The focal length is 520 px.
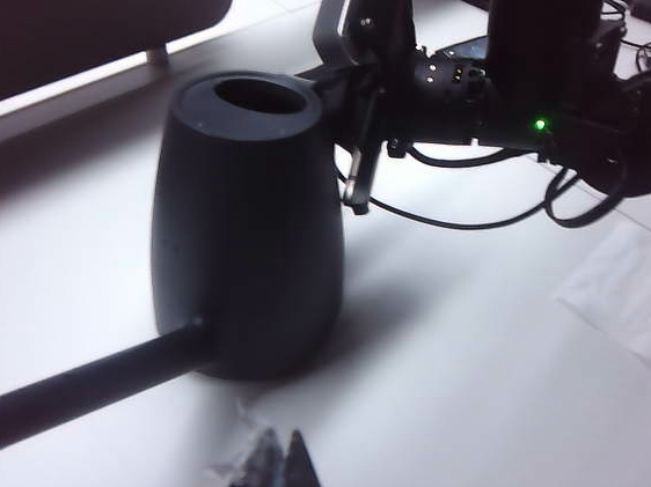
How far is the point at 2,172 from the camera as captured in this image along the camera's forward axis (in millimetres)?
466

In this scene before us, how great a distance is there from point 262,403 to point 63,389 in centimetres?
13.7

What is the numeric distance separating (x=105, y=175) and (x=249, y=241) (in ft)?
0.828

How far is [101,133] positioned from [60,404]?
0.334 metres

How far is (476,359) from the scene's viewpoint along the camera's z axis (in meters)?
0.389

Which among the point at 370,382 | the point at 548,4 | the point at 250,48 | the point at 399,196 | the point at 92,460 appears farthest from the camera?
the point at 250,48

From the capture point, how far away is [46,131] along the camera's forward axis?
505 mm

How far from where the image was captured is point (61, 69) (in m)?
0.502

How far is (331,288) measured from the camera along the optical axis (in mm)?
341

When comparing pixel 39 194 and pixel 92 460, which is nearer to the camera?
pixel 92 460

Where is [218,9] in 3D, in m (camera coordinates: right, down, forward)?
(-0.119, -0.260, 0.586)

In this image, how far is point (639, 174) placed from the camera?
278 mm

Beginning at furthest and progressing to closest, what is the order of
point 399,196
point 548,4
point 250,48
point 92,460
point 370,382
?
1. point 250,48
2. point 399,196
3. point 370,382
4. point 92,460
5. point 548,4

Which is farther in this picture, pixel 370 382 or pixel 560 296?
pixel 560 296

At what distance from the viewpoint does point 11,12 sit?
435 millimetres

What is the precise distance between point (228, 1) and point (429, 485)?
52.7 cm

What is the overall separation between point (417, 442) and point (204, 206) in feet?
0.676

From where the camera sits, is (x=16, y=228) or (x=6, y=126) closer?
(x=16, y=228)

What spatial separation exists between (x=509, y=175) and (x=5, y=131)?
0.487 meters

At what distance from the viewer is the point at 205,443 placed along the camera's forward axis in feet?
1.092

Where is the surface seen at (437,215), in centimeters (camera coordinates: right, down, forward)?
(10.3, -2.6, 48.1)

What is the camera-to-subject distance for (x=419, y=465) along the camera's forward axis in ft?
1.102

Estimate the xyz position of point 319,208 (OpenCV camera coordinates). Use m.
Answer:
(-0.004, -0.020, 0.299)
